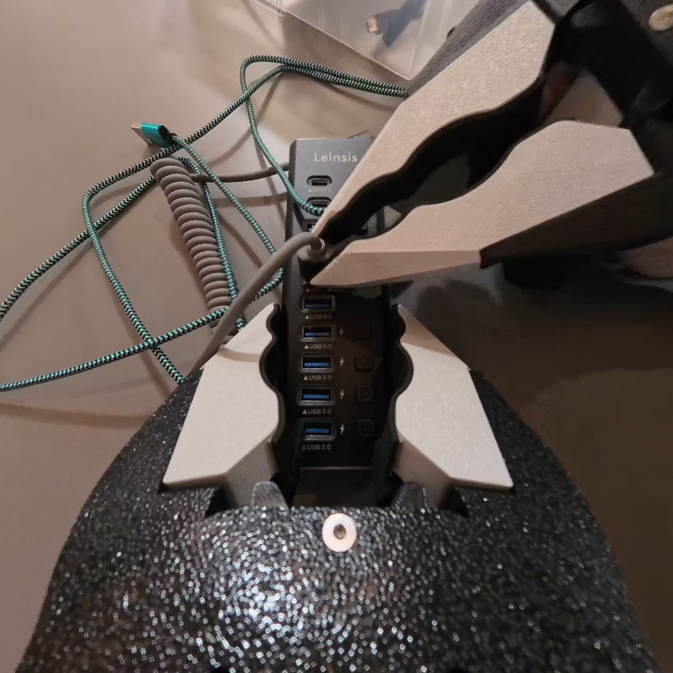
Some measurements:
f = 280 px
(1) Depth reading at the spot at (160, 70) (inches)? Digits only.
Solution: 8.2
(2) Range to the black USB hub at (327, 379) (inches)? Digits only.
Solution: 4.6
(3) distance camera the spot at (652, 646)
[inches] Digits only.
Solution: 4.4
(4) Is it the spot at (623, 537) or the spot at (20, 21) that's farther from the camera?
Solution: spot at (20, 21)
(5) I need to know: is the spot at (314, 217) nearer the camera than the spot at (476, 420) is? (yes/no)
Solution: No
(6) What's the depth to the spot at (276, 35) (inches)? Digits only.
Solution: 8.8
